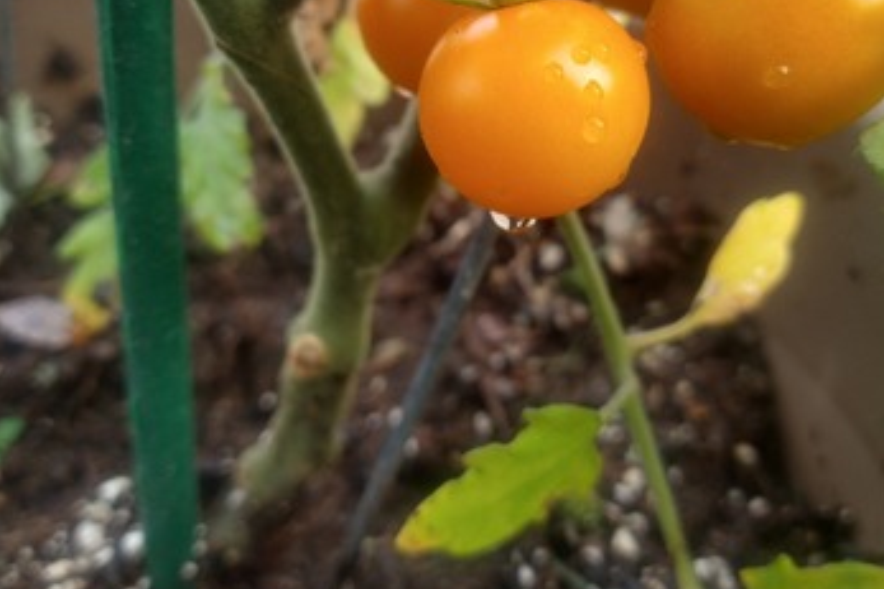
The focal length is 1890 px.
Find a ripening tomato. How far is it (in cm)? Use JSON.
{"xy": [791, 21], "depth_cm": 22.0}
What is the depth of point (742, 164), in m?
0.38
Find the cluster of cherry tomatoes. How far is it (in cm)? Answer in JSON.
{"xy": [699, 29], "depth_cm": 22.4}
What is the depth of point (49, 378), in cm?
37.6
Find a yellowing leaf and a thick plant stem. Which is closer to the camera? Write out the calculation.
Yellowing leaf: pixel (508, 485), depth ≈ 26.7 cm
Thick plant stem: pixel (335, 233), depth ≈ 29.9 cm
Compare the depths: 26.7 < 29.9
Answer: yellowing leaf
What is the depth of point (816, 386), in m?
0.35
